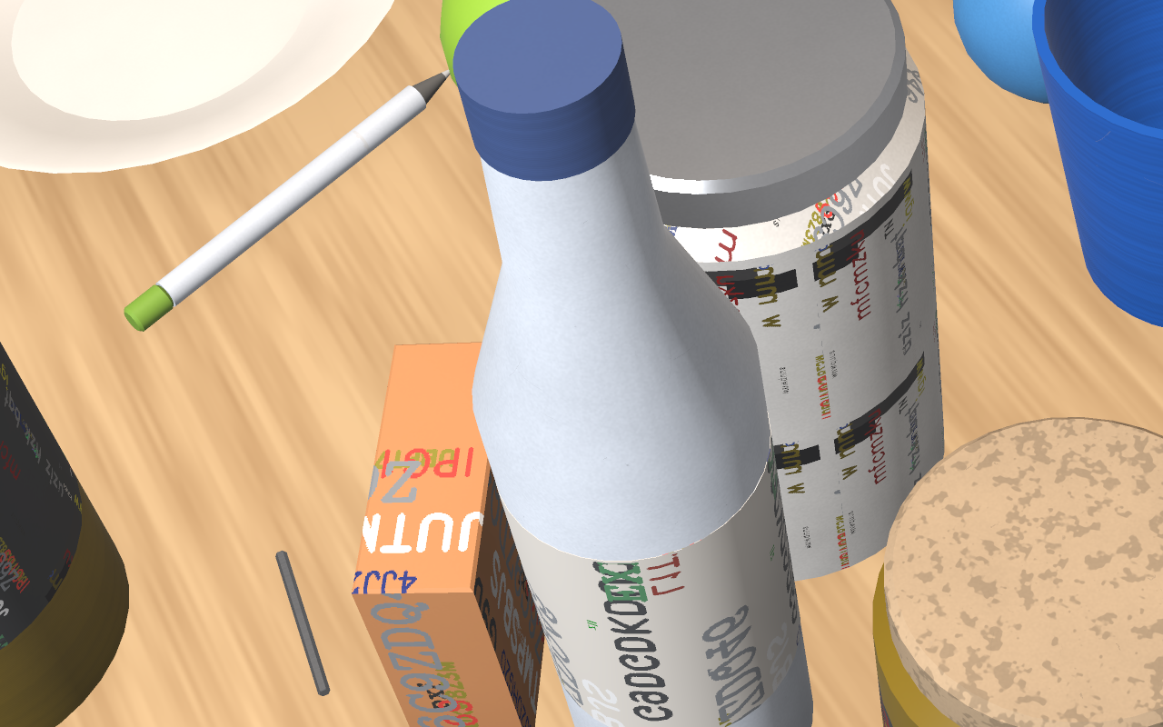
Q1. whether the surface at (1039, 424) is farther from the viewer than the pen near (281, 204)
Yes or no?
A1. no

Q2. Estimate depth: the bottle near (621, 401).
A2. 44.0 cm

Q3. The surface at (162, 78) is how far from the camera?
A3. 75.0 cm

